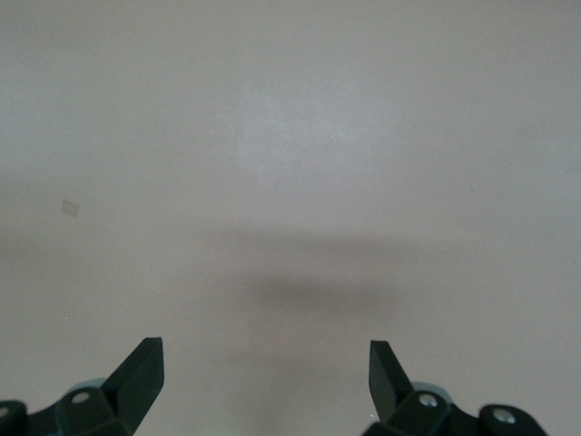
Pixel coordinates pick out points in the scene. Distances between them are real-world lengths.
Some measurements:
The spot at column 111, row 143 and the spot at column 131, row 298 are 262mm apart.
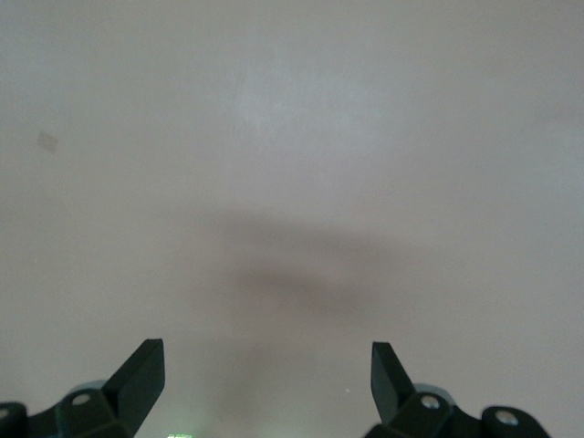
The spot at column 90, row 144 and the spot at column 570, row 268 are 772mm apart.
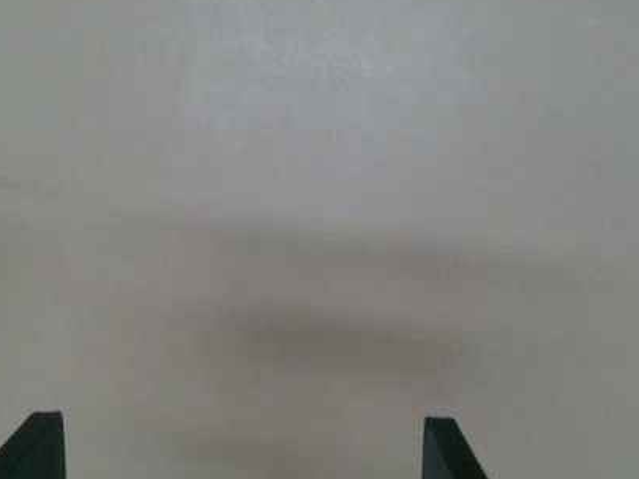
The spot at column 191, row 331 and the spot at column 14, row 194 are 215mm apart.
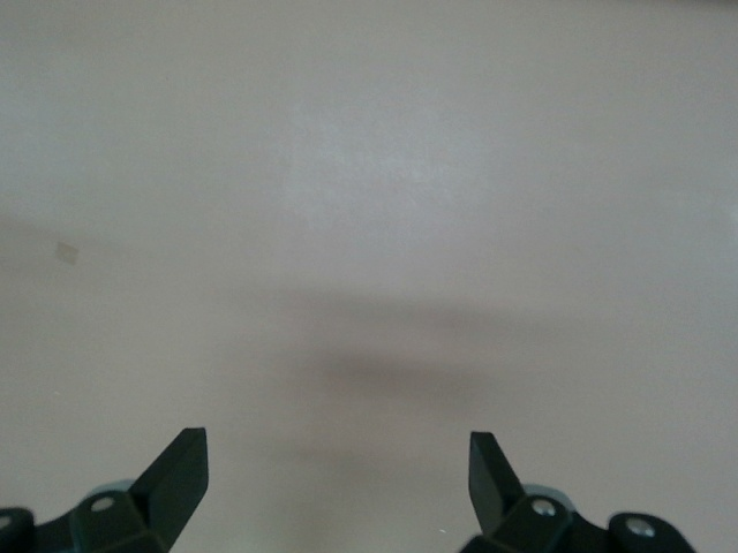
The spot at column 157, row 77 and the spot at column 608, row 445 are 748mm apart.
